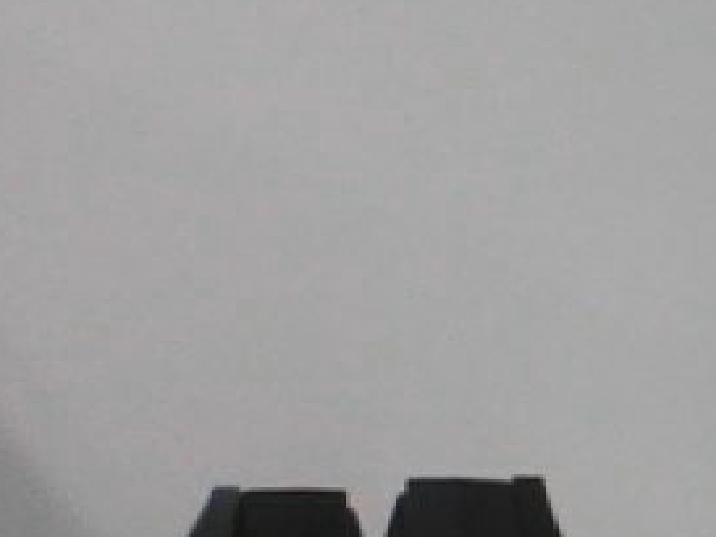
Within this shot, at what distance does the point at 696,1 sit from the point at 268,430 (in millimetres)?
377

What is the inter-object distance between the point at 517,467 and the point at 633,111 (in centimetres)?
23.5

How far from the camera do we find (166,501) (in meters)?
0.81

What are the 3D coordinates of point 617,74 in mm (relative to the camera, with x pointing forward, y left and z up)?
(798, -162, 121)

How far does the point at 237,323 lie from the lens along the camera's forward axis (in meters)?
0.80

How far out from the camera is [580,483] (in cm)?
82.5

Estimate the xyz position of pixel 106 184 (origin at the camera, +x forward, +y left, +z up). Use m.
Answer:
(0.782, 0.152, 0.051)

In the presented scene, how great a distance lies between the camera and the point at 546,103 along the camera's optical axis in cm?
79.7

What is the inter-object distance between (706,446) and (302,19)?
0.37 m

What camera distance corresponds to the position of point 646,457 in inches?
32.54

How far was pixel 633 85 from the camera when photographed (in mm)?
799

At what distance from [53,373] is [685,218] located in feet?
1.33

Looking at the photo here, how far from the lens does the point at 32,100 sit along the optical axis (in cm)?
77.4

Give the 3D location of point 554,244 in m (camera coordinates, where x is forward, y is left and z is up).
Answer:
(0.807, -0.124, 0.014)

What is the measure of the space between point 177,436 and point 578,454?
0.832 ft

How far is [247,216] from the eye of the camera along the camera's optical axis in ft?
2.59

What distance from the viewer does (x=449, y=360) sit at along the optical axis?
2.657ft

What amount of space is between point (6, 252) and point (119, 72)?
0.13 m
